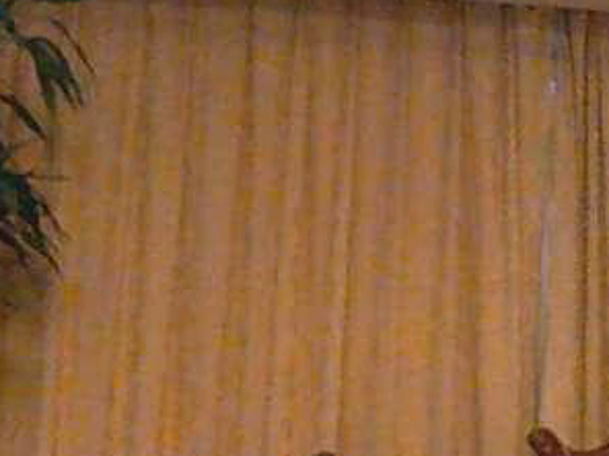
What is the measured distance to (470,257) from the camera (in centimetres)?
257.1

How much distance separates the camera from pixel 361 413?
8.141 ft

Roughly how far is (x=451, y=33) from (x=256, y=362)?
49.12 inches

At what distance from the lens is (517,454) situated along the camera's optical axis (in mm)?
2437

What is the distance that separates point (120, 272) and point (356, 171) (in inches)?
31.75

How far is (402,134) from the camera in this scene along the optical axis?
8.689 feet

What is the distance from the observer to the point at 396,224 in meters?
2.590

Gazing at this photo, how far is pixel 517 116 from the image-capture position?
2.669 metres

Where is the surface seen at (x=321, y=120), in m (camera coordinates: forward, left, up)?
(2.650, -0.060, 0.339)

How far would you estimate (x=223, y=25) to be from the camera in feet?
8.873

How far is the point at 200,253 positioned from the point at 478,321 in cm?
89.8

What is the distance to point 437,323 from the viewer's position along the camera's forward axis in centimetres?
253.7

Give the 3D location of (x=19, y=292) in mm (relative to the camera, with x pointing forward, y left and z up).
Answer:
(2514, 869, -202)

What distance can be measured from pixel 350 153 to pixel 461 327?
26.01 inches

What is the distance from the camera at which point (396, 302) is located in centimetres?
254.5

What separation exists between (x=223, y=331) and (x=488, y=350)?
2.734 feet

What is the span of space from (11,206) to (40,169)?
694 mm

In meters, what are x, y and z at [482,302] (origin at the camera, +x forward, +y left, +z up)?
(2.527, -0.564, -0.238)
